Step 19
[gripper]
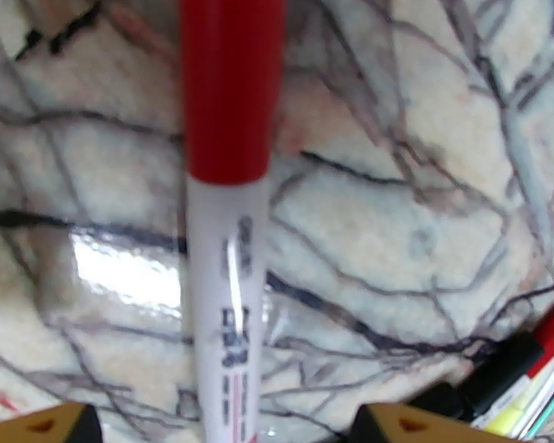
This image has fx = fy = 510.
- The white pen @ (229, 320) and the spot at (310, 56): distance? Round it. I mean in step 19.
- Around 6 cm.
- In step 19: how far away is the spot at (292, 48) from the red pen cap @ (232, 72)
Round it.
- Around 2 cm.
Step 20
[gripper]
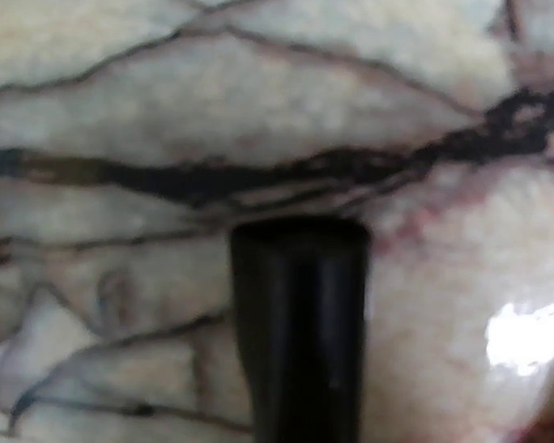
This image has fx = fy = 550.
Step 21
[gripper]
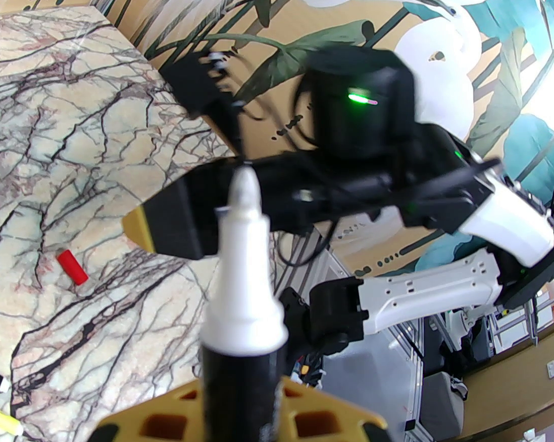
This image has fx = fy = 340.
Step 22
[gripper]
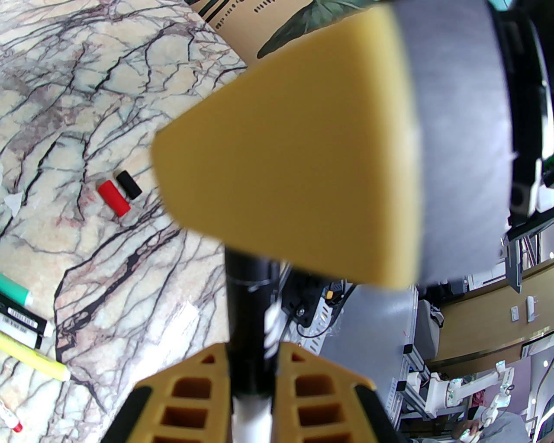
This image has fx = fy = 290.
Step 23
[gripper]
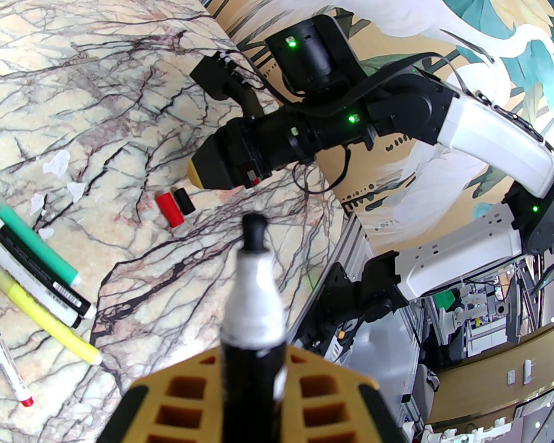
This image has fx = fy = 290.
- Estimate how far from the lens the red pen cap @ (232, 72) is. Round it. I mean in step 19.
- Around 8 cm.
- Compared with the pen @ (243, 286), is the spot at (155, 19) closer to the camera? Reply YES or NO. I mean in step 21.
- NO.
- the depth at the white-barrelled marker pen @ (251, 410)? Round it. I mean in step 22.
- Around 8 cm.
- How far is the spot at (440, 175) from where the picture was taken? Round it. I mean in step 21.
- Around 21 cm.
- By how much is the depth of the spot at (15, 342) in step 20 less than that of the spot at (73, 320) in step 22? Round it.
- 12 cm.
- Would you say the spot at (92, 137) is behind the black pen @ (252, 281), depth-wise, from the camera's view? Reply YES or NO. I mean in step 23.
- YES.
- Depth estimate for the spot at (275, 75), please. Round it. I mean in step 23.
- Around 66 cm.
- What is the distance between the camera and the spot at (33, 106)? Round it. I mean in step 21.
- Around 34 cm.
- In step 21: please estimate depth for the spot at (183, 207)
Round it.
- Around 22 cm.
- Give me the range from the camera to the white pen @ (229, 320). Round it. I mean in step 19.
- Around 10 cm.
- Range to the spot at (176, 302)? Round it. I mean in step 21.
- Around 39 cm.
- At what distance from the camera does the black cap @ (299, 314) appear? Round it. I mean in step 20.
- Around 6 cm.
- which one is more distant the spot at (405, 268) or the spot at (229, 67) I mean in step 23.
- The spot at (405, 268).
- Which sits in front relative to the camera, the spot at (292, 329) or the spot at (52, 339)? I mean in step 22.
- The spot at (52, 339).
